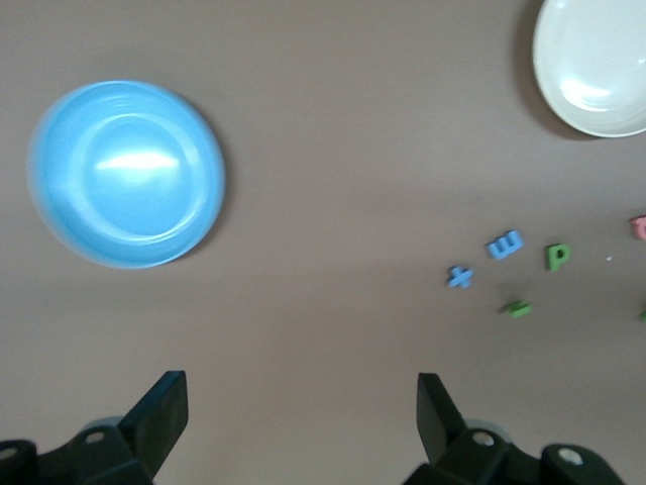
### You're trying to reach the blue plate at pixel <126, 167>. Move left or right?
The side of the gripper that the blue plate at pixel <126, 167> is on is the left.

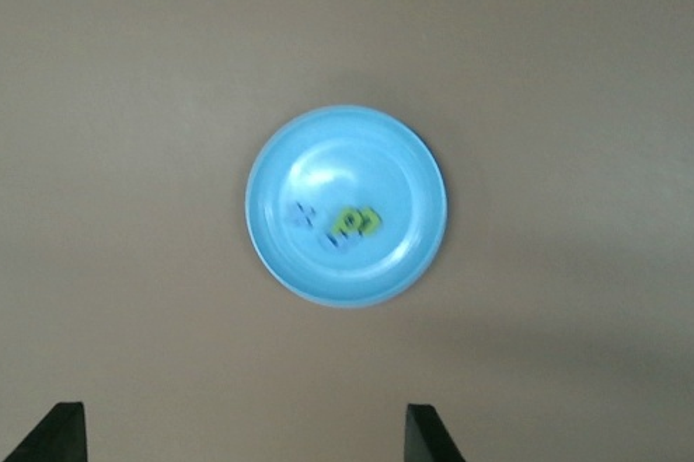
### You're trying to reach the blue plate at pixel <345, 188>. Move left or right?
The side of the gripper that the blue plate at pixel <345, 188> is on is the right.

